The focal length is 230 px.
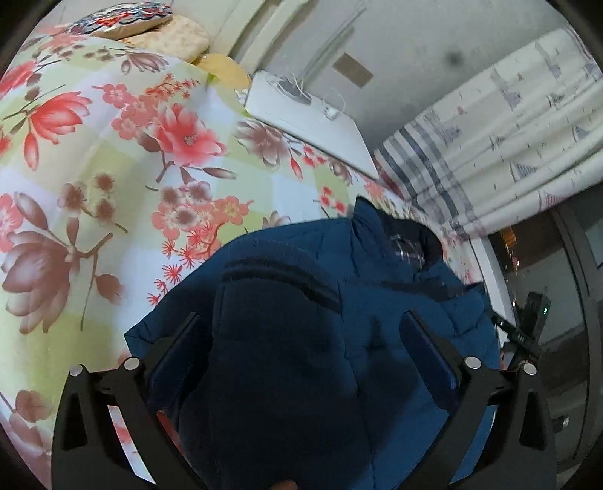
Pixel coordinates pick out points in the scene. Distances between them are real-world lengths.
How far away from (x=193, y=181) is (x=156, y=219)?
0.169ft

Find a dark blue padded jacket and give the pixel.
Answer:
[395, 286]

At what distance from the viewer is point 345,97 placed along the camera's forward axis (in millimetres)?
886

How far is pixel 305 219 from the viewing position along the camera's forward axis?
237 mm

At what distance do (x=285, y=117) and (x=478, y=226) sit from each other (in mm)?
675

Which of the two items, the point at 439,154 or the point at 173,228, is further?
the point at 439,154

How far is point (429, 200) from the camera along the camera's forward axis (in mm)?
775

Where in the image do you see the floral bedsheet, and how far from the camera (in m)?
(113,170), 0.110 m

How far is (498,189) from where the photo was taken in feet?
1.692

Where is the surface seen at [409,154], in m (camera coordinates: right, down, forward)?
(0.426, -0.376, 0.808)

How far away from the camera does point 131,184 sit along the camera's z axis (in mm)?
124

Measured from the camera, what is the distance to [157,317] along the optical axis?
11.0cm

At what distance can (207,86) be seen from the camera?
0.214 metres

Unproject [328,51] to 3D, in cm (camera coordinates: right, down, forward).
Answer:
(10.0, -79.6, 68.6)

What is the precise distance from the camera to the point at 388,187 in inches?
36.15

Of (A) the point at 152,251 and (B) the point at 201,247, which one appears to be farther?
(B) the point at 201,247

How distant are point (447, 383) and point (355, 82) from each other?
110.3 cm

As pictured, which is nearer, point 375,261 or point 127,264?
point 127,264

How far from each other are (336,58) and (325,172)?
31.56 inches
